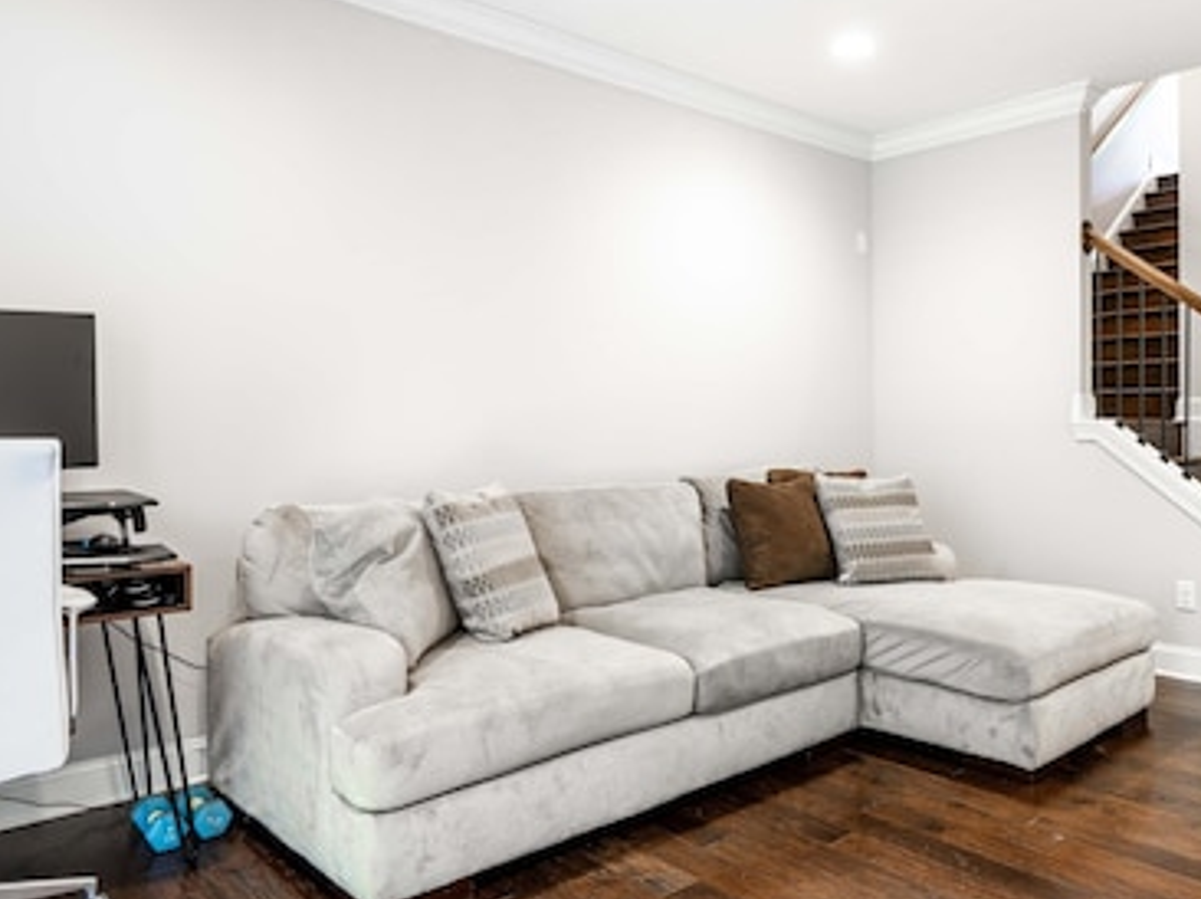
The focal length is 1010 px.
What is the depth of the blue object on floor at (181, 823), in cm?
265.6
